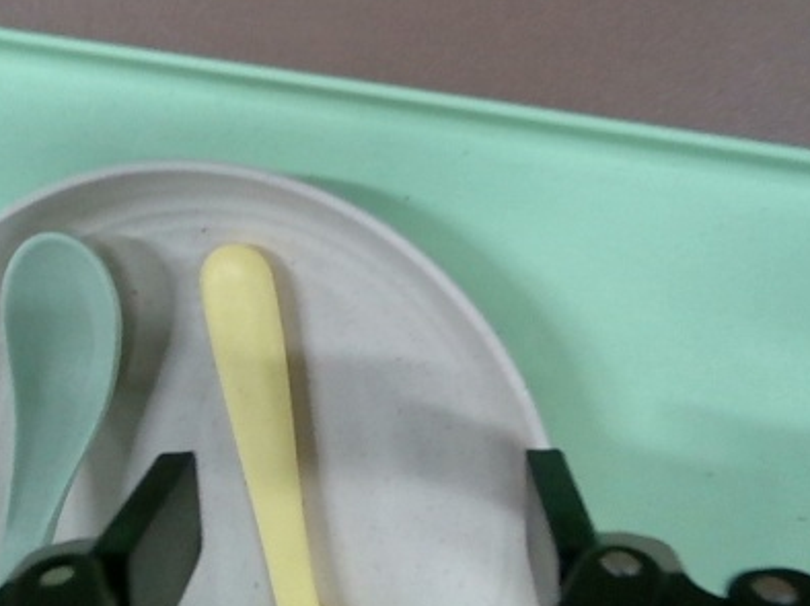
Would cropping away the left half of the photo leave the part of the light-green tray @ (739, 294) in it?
yes

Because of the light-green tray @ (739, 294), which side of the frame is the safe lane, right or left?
left

